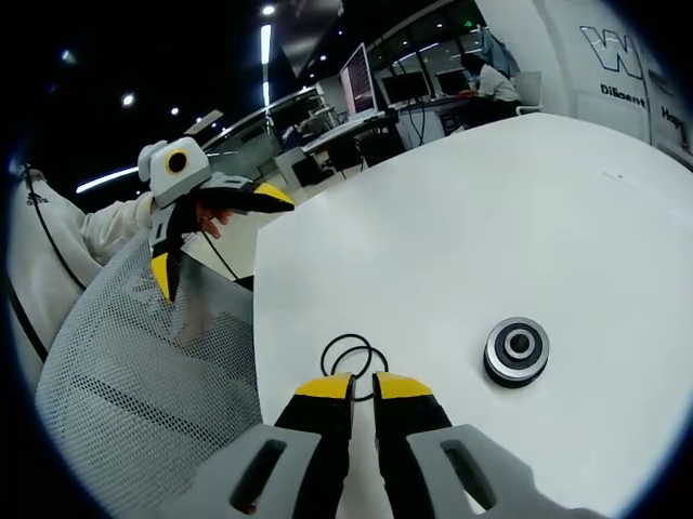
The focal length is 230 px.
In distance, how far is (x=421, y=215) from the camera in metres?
0.277

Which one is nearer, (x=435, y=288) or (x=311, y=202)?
(x=435, y=288)

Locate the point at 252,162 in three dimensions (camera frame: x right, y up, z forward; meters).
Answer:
(-2.234, 2.222, 4.252)

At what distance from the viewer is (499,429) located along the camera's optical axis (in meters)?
0.084

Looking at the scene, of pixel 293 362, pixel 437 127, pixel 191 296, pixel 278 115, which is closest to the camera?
pixel 293 362

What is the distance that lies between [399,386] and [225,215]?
10.90 inches

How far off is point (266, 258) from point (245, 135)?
5.179 meters

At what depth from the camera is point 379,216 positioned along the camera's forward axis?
12.40 inches

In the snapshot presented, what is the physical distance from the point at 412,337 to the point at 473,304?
0.177 ft

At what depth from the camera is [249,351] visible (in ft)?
0.773

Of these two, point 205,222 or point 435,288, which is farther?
point 205,222

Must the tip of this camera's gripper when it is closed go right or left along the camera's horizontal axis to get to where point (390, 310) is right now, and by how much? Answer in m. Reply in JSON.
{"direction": "right", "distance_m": 0.024}

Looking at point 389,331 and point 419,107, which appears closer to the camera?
point 389,331

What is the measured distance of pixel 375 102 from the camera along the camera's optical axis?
0.537 meters

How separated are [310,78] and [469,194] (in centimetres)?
515.4

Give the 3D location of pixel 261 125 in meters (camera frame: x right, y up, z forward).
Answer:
(-2.037, 3.005, 3.975)

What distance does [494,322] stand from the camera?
13.8cm

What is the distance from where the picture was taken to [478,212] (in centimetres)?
23.8

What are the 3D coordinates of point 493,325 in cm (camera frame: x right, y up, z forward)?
(9.6, -4.3, 13.7)

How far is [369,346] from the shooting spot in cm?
16.6

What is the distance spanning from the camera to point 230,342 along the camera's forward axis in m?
0.224

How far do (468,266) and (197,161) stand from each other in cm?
30.3

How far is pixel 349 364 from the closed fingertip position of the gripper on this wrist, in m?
0.039

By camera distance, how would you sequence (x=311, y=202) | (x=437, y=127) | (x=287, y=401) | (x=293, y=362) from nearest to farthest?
(x=287, y=401) → (x=293, y=362) → (x=311, y=202) → (x=437, y=127)

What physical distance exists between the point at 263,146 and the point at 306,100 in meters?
1.333

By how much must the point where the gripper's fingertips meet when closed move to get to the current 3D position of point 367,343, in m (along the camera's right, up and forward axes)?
(0.005, 0.002, 0.043)

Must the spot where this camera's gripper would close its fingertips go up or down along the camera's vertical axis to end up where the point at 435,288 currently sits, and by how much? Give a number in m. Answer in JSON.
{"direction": "up", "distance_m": 0.043}
